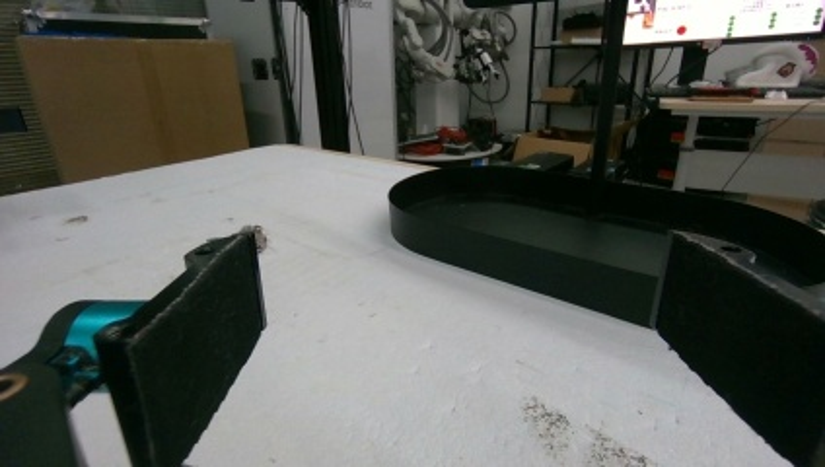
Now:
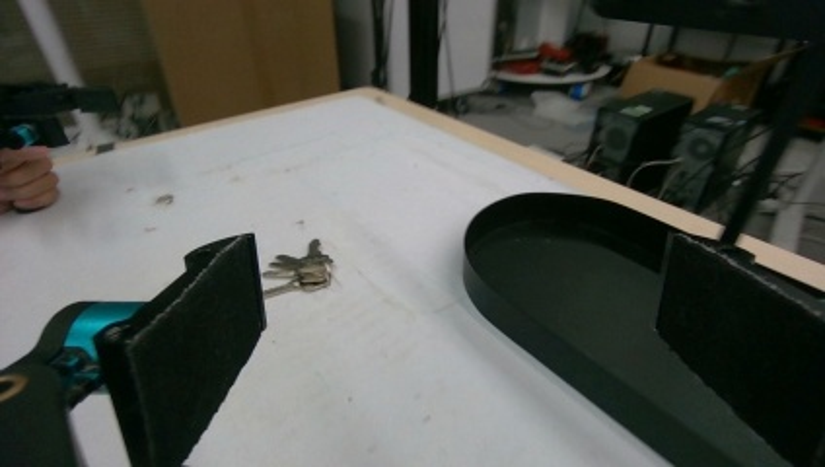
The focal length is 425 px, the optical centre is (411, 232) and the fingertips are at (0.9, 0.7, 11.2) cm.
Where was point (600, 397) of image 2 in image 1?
[525, 280]
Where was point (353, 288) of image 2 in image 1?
[288, 251]
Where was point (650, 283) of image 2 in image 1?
[553, 215]
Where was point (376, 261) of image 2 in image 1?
[308, 233]
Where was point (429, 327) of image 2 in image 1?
[365, 264]
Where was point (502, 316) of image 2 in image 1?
[433, 242]
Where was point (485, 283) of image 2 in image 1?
[419, 218]
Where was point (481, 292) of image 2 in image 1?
[414, 229]
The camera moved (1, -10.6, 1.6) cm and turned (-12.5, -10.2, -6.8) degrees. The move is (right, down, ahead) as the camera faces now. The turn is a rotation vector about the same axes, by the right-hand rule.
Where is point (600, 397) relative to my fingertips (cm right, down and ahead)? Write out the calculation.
Match in image 1: (525, 280)
Lens distortion: small
With the camera's turn undone = (525, 280) rotated by (12.5, 10.2, 6.8) degrees = (609, 206)
Parallax in y = 206 - 397 = -191 px
Pixels from centre = 206 - 232 = -26 px
Depth = (focal length * move down - pixels from centre * move ahead) / parallax = (425 * (-10.6) - (-26) * 1.6) / (-191) = (-4505 - (-41.6)) / (-191) = -4463.4 / (-191) = 23.4 cm
Right of the camera = (x - centre x) * depth / focal length = (600 - 411) * 23.4 / 425 = 10.4 cm
Down from the camera = (y - centre y) * depth / focal length = (397 - 232) * 23.4 / 425 = 9.1 cm
Offset = (right, down, depth) - fingertips = (10.4, 9.1, 23.4) - (0.9, 0.7, 11.2) = (9.5, 8.4, 12.2) cm
Between the fingers? no
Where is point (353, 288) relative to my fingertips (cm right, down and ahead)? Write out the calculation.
Match in image 1: (288, 251)
Lens distortion: small
With the camera's turn undone = (288, 251) rotated by (12.5, 10.2, 6.8) degrees = (370, 148)
Parallax in y = 148 - 288 = -140 px
Pixels from centre = 148 - 232 = -84 px
Depth = (focal length * move down - pixels from centre * move ahead) / parallax = (425 * (-10.6) - (-84) * 1.6) / (-140) = (-4505 - (-134.4)) / (-140) = -4370.6 / (-140) = 31.2 cm
Right of the camera = (x - centre x) * depth / focal length = (353 - 411) * 31.2 / 425 = -4.3 cm
Down from the camera = (y - centre y) * depth / focal length = (288 - 232) * 31.2 / 425 = 4.1 cm
Offset = (right, down, depth) - fingertips = (-4.3, 4.1, 31.2) - (0.9, 0.7, 11.2) = (-5.2, 3.4, 20.0) cm
Between the fingers? no
